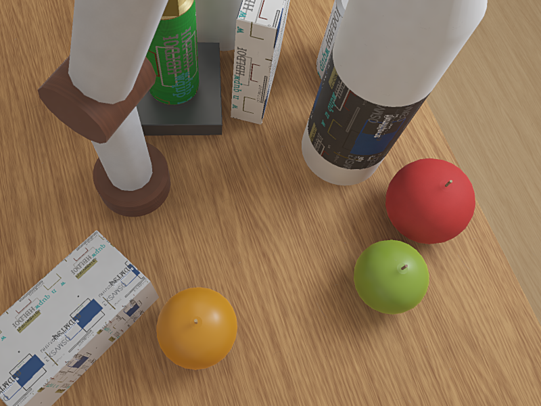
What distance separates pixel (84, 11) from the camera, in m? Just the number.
0.235

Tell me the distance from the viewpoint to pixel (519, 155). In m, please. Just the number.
1.559

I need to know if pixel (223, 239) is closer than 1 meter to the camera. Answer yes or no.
Yes

